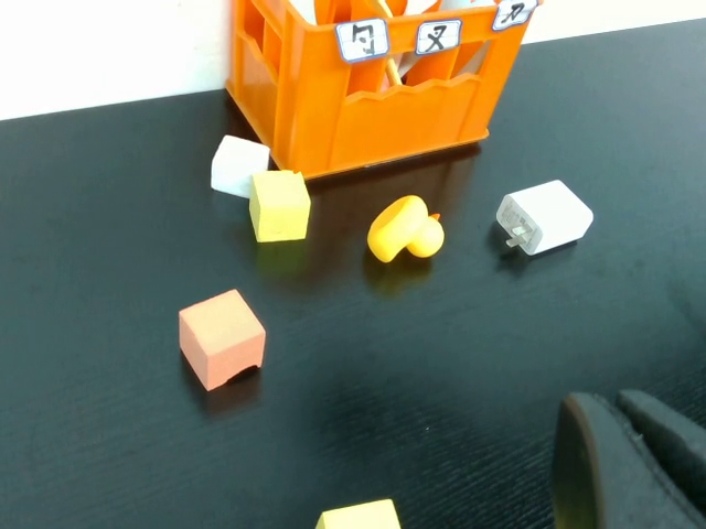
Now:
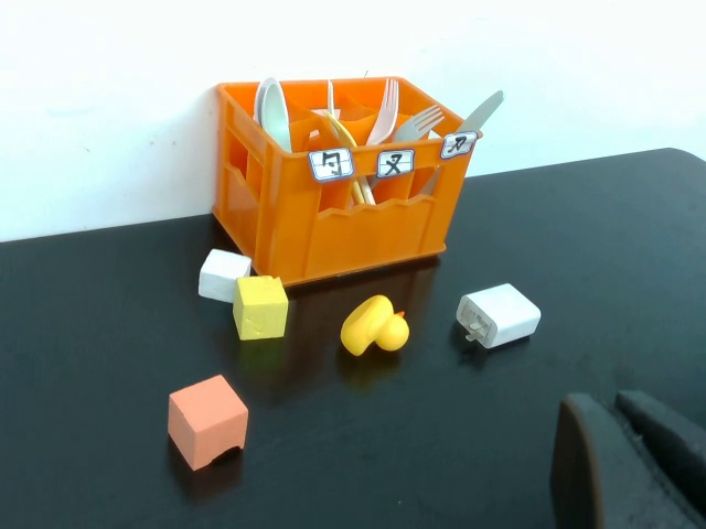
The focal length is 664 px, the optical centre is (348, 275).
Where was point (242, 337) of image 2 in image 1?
[259, 239]
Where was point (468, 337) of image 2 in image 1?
[509, 242]
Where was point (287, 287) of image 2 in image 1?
[309, 181]
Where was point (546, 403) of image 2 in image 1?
[591, 318]
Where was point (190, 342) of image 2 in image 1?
[203, 243]
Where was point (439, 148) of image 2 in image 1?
[491, 17]
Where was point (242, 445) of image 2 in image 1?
[259, 364]
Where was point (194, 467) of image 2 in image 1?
[208, 388]
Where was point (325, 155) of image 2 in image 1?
[356, 29]
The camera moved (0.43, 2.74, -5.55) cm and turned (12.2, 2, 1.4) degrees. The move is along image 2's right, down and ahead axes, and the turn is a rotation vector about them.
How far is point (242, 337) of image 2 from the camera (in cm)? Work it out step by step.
In image 1: (259, 239)
Lens distortion: small
Corrected for the turn = (259, 239) rotated by (-12.2, -2, -1.4) degrees = (235, 384)
Parallax in y = 384 − 337 = 47 px
Pixels from centre = 384 − 275 = 109 px
Depth = (focal length × move down − pixels from centre × move ahead) / parallax = (664 × 2.74 − 109 × (-5.55)) / 47 = (1819.36 − (-604.95)) / 47 = 2424.31 / 47 = 51.6 cm
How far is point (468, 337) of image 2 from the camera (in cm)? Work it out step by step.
In image 1: (509, 242)
Lens distortion: small
Corrected for the turn = (509, 242) rotated by (-12.2, -2, -1.4) degrees = (487, 380)
Parallax in y = 380 − 337 = 43 px
Pixels from centre = 380 − 275 = 105 px
Depth = (focal length × move down − pixels from centre × move ahead) / parallax = (664 × 2.74 − 105 × (-5.55)) / 43 = (1819.36 − (-582.75)) / 43 = 2402.11 / 43 = 55.9 cm
